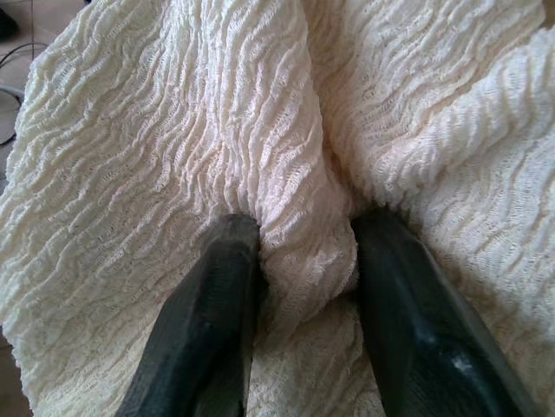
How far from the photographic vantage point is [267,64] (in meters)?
0.07

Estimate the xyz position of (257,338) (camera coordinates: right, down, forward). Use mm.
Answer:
(-5, 28, 74)

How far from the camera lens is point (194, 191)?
9.4 cm

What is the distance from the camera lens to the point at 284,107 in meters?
0.07

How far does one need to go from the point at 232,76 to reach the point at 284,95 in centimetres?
1.2

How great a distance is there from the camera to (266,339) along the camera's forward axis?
79 millimetres

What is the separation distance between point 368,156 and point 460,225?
0.084 feet

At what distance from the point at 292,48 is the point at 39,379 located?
106mm

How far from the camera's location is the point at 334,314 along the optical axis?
0.08 metres

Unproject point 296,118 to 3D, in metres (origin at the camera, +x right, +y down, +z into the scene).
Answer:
(0.003, -0.018, 0.074)

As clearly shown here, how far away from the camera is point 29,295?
93 mm

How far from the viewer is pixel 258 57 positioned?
0.07m

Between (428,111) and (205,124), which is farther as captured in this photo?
(205,124)

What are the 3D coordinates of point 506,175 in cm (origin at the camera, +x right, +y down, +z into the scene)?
(4.6, -0.6, 7.2)

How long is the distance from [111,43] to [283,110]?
5.6 cm

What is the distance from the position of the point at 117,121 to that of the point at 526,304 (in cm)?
10.7

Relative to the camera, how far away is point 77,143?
9.1 centimetres

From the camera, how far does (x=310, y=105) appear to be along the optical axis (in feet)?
0.25
